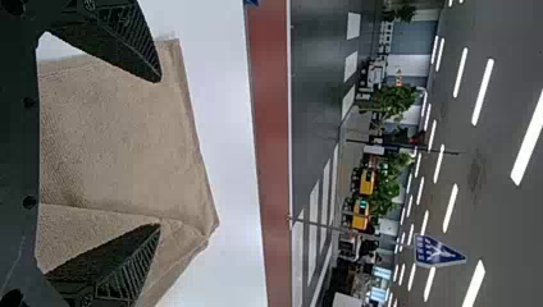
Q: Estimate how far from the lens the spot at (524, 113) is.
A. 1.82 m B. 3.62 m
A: B. 3.62 m
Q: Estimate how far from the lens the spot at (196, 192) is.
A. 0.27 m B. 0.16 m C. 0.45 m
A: C. 0.45 m
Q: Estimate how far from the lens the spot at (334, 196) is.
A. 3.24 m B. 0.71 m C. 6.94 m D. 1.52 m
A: C. 6.94 m
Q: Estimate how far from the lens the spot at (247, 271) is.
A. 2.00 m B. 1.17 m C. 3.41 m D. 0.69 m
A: D. 0.69 m
